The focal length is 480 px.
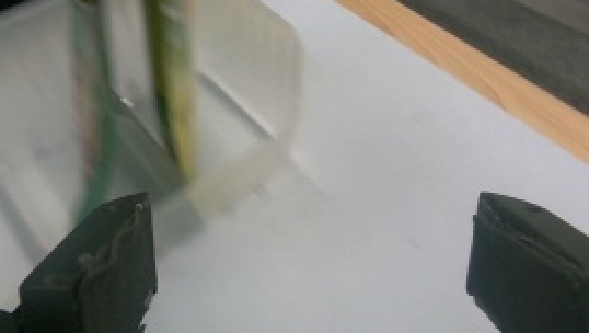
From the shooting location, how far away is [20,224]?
29.2cm

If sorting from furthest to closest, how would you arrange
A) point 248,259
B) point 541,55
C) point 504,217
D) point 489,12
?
point 489,12 > point 541,55 > point 248,259 > point 504,217

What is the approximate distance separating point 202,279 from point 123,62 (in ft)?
0.55

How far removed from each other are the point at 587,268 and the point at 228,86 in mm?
314

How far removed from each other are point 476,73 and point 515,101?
0.04 meters

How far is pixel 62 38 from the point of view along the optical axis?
0.976 ft

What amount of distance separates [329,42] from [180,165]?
0.684 feet

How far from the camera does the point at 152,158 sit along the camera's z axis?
0.32 m

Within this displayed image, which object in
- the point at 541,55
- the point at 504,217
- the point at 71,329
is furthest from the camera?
the point at 541,55

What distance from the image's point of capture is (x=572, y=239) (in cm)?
7.8

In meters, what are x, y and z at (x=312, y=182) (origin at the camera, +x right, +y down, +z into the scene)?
(0.011, 0.011, 0.312)

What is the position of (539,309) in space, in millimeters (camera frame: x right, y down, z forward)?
(40, 23, 78)

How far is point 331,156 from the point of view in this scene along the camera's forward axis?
0.33 meters

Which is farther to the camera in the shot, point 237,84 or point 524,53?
point 524,53

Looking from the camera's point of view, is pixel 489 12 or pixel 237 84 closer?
pixel 237 84

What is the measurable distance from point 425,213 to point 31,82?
26.3 cm

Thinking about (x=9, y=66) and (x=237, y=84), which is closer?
(x=9, y=66)

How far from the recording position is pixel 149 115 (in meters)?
0.35

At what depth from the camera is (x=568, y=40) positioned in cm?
143.5

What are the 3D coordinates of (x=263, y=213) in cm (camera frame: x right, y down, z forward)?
(-1.9, 3.0, 29.7)

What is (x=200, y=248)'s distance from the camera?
28.1 centimetres

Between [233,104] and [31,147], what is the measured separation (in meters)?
0.14

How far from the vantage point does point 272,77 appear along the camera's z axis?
0.991 feet
